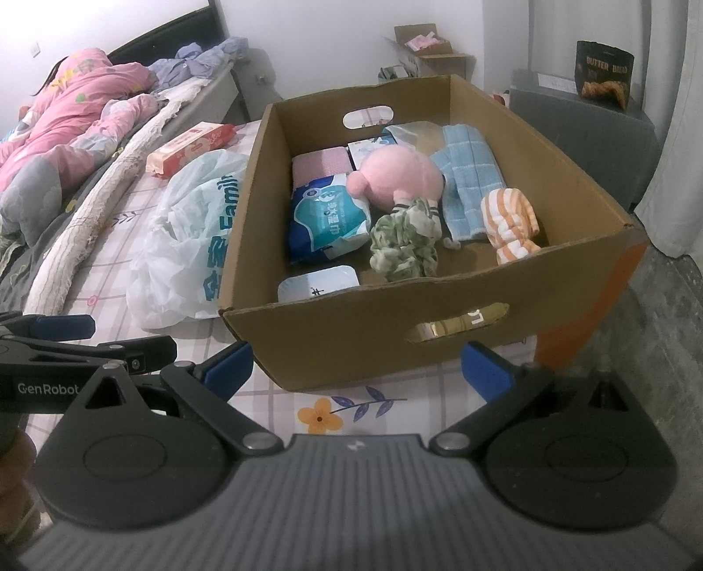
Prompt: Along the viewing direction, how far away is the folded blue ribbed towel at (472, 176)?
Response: 35 centimeters

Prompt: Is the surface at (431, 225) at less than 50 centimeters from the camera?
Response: yes

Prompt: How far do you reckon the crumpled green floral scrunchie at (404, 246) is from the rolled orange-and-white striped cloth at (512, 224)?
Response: 10 centimeters

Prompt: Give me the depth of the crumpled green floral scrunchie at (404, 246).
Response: 28 centimeters

